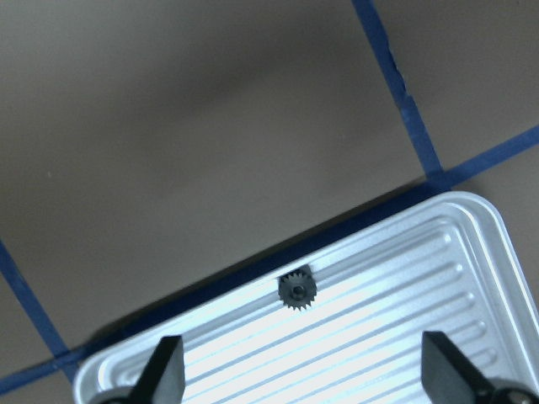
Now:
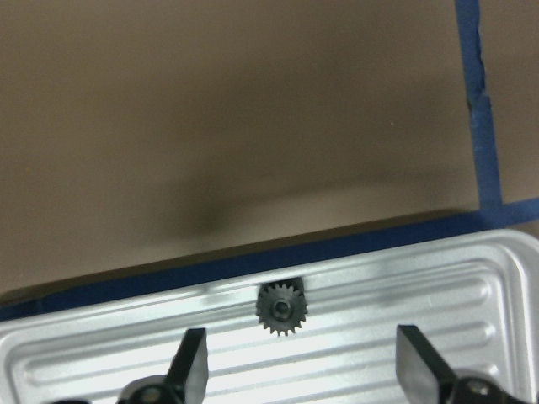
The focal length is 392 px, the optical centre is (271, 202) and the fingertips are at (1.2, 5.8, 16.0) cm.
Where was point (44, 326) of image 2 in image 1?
[131, 346]
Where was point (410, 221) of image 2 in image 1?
[377, 203]
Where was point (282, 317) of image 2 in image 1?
[299, 297]
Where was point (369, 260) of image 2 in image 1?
[354, 239]
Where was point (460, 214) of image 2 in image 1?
[413, 188]
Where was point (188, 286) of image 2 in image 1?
[226, 292]
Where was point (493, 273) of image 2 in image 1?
[451, 225]
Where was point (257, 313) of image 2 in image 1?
[280, 299]
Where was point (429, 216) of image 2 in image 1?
[391, 195]
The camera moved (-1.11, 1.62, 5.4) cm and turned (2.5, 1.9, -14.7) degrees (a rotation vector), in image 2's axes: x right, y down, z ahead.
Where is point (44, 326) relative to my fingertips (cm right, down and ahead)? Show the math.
In image 1: (131, 346)
Lens distortion: small
Without the rotation = (131, 346) rotated by (-2.5, -1.9, 14.7) degrees = (79, 324)
Parallax in x = 79 − 44 = 35 px
Pixels from centre = 79 − 271 = -192 px
Depth = (focal length × move right − pixels from centre × move ahead) / parallax = (392 × (-1.11) − (-192) × 5.4) / 35 = (-435.12 − (-1036.8)) / 35 = 601.68 / 35 = 17.2 cm
Right of the camera = (x − centre x) × depth / focal length = (44 − 271) × 17.2 / 392 = -10.0 cm
Down from the camera = (y − centre y) × depth / focal length = (326 − 202) × 17.2 / 392 = 5.4 cm
Offset = (right, down, depth) − fingertips = (-10.0, 5.4, 17.2) − (1.2, 5.8, 16.0) = (-11.2, -0.4, 1.2) cm
Between the fingers? no
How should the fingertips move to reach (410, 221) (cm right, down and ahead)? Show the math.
In image 1: (377, 203)
Lens distortion: small
Without the rotation = (377, 203) rotated by (-2.5, -1.9, 14.7) degrees = (358, 245)
Parallax in x = 358 − 410 = -52 px
Pixels from centre = 358 − 271 = 87 px
Depth = (focal length × move right − pixels from centre × move ahead) / parallax = (392 × (-1.11) − 87 × 5.4) / (-52) = (-435.12 − 469.8) / (-52) = -904.92 / (-52) = 17.4 cm
Right of the camera = (x − centre x) × depth / focal length = (410 − 271) × 17.4 / 392 = 6.2 cm
Down from the camera = (y − centre y) × depth / focal length = (221 − 202) × 17.4 / 392 = 0.8 cm
Offset = (right, down, depth) − fingertips = (6.2, 0.8, 17.4) − (1.2, 5.8, 16.0) = (5.0, -5.0, 1.4) cm
Between the fingers? no
